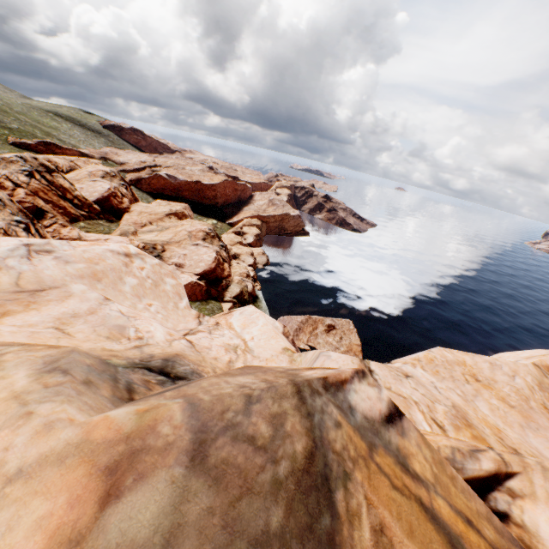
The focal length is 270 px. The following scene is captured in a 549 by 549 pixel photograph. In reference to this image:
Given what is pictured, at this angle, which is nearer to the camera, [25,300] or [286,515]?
[286,515]

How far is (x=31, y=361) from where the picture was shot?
497 cm

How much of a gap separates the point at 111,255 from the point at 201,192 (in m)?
70.6

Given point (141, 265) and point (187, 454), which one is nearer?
point (187, 454)

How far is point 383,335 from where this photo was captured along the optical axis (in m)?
49.1

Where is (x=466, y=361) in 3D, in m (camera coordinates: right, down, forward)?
(9.75, 4.43, 13.95)

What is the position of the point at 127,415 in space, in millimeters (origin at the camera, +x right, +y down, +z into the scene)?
(-1962, 1882, 3660)

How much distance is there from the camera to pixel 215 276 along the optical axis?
146 feet

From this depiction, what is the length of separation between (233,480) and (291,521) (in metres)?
0.71

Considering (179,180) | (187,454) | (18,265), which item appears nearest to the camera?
(187,454)

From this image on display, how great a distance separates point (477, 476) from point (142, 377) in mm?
8220

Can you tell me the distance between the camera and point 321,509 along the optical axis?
3.04 meters

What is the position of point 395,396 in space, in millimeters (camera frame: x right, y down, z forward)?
(4094, 4123, 9258)

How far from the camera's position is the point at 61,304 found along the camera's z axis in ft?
31.6

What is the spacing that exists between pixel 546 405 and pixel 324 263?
61.2 metres

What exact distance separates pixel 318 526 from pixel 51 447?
3144mm

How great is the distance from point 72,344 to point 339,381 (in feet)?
25.3

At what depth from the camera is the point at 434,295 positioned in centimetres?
6994

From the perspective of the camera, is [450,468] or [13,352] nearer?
[450,468]

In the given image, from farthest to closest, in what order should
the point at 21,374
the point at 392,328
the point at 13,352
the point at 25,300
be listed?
the point at 392,328, the point at 25,300, the point at 13,352, the point at 21,374

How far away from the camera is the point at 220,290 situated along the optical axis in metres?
44.7

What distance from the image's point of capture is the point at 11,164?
127 ft

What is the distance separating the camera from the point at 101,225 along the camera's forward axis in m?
46.3
